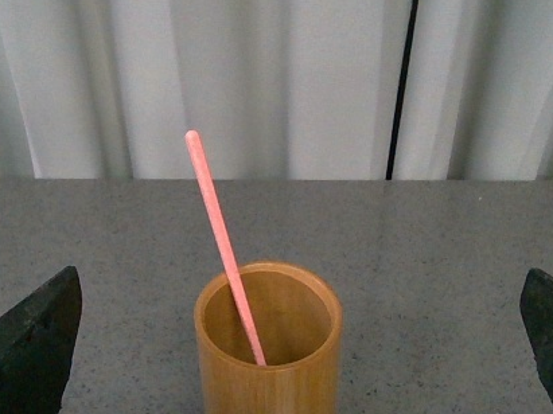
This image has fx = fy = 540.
To bring the jaws onto the bamboo holder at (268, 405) vertically in the wrist view, the gripper should travel 18 cm down.
Along the gripper's pointing direction, the bamboo holder lies ahead of the fingertips by 10 cm.
